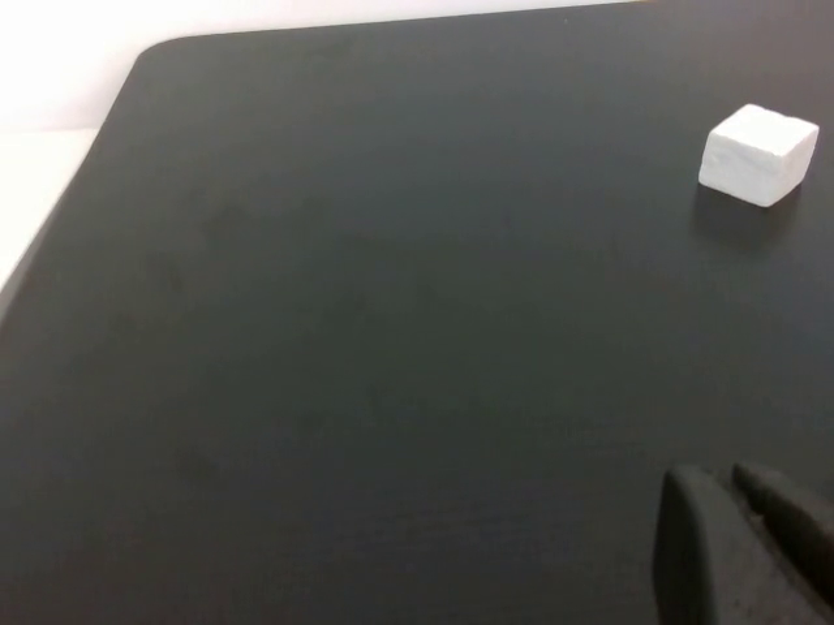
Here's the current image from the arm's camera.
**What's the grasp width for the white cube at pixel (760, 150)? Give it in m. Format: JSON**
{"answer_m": 0.045}

